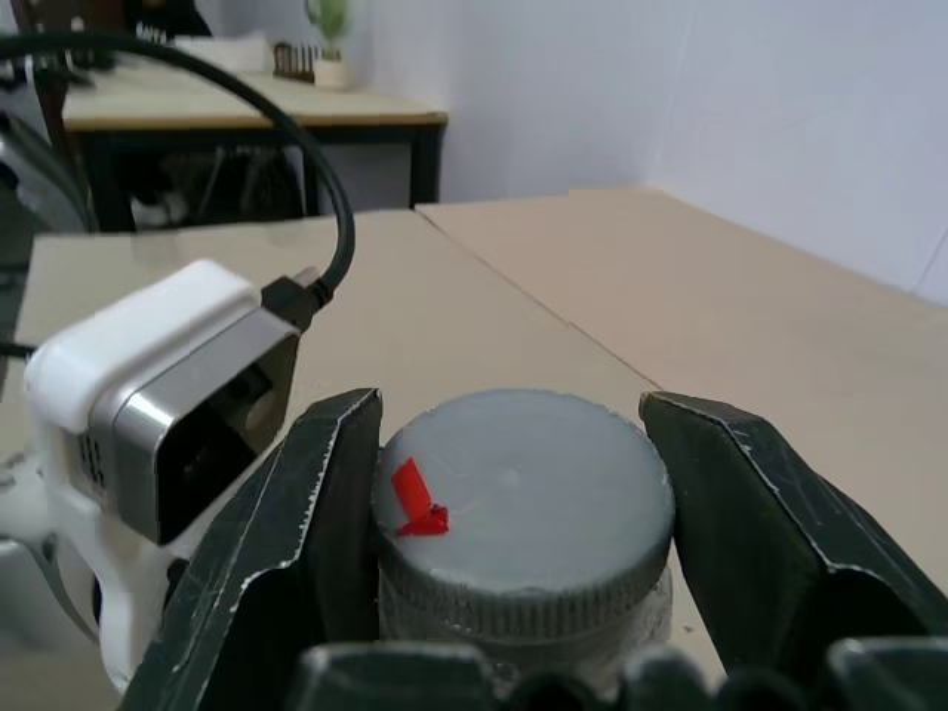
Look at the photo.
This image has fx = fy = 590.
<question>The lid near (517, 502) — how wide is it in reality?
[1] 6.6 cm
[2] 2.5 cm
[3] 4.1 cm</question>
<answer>[3]</answer>
